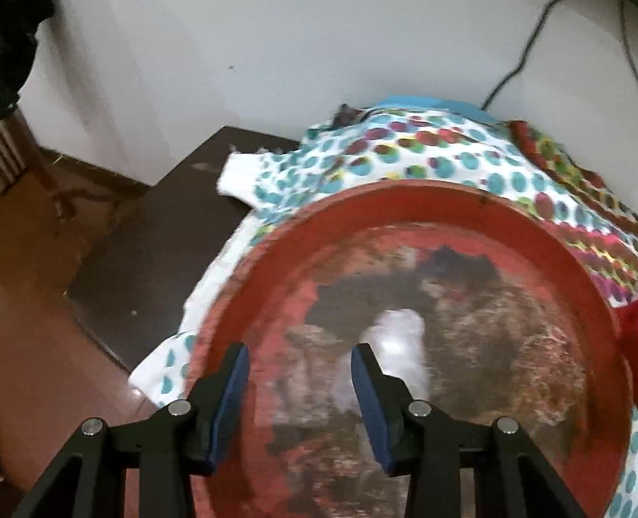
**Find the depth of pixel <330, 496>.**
13.1 cm

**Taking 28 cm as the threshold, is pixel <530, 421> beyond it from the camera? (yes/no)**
no

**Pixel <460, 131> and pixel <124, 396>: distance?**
98.3 cm

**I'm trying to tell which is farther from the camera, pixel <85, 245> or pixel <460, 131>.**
pixel <85, 245>

